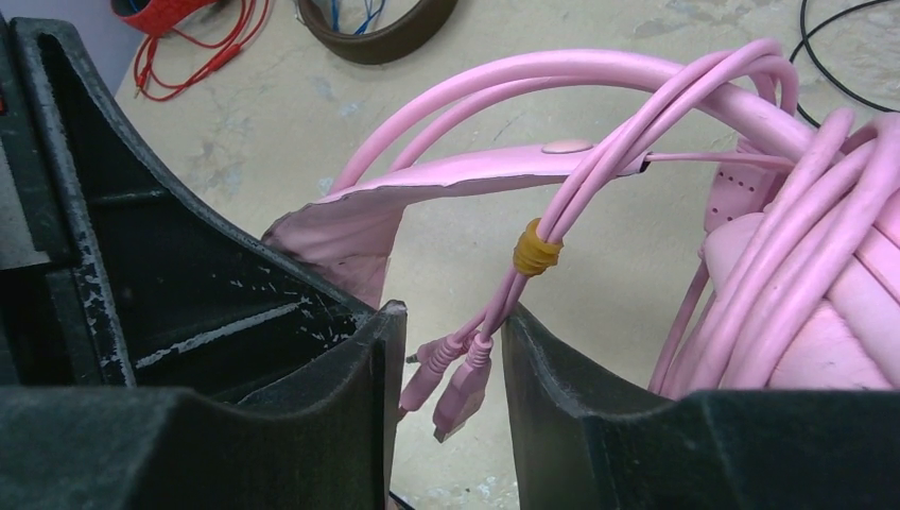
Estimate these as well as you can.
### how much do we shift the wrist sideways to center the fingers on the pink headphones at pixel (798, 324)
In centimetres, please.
right 7 cm

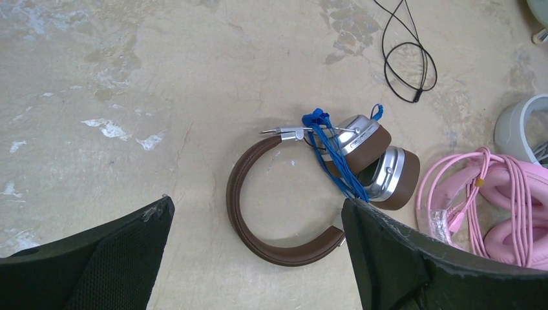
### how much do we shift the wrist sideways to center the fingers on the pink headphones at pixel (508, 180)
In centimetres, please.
right 33 cm

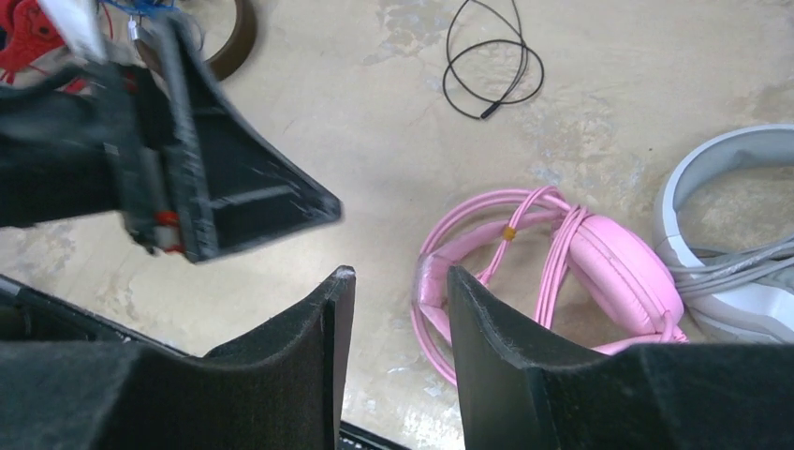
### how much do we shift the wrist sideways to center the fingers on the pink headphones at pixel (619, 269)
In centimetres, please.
right 15 cm

